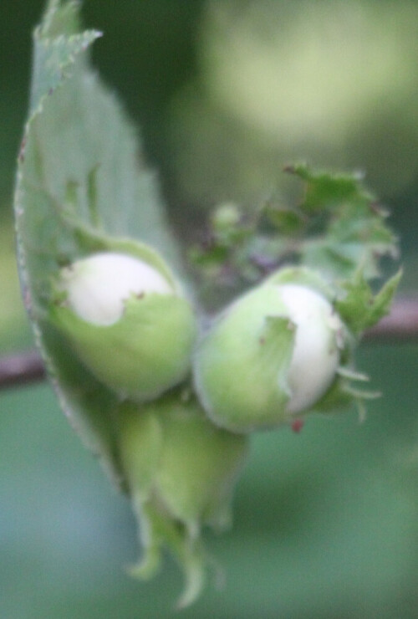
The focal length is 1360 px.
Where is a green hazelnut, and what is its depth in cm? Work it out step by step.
Pixel: (268, 355)
Endpoints: (213, 420), (323, 286)
Apparent span = sqrt((323 - 213)^2 + (420 - 286)^2) = 173 px
Physical span ≈ 2.0 cm
Depth = focal length * physical span / apparent span = 1360 * 2.0 / 173 = 15.7 cm
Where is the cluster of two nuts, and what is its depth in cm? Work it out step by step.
Pixel: (222, 360)
Endpoints: (54, 309), (338, 365)
Apparent span = sqrt((338 - 54)^2 + (365 - 309)^2) = 289 px
Physical span ≈ 3.4 cm
Depth = focal length * physical span / apparent span = 1360 * 3.4 / 289 = 16.0 cm
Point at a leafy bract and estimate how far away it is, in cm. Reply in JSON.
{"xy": [365, 303], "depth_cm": 15.7}
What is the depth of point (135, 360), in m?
0.160
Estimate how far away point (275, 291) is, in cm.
16.2
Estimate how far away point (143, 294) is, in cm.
16.0
